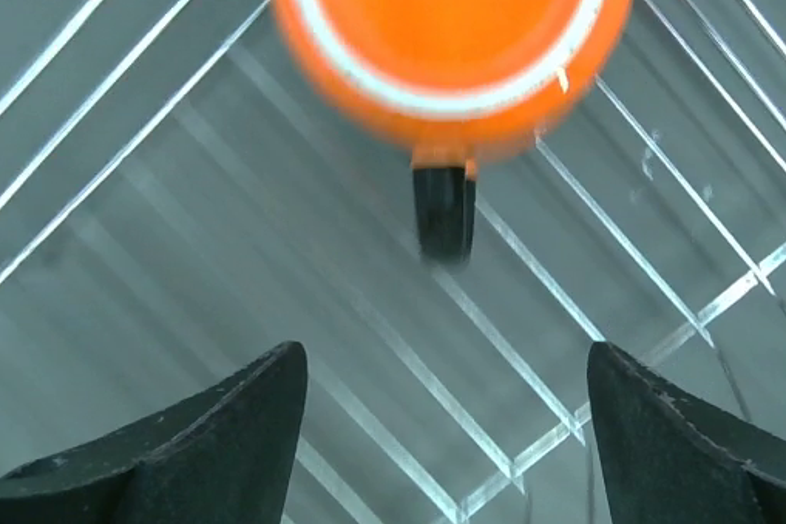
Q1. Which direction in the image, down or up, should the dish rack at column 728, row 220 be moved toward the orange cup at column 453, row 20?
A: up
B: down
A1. A: up

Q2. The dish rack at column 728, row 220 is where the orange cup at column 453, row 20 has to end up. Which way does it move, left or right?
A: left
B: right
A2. B: right

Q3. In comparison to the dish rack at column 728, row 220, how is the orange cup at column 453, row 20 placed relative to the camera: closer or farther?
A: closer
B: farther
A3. A: closer

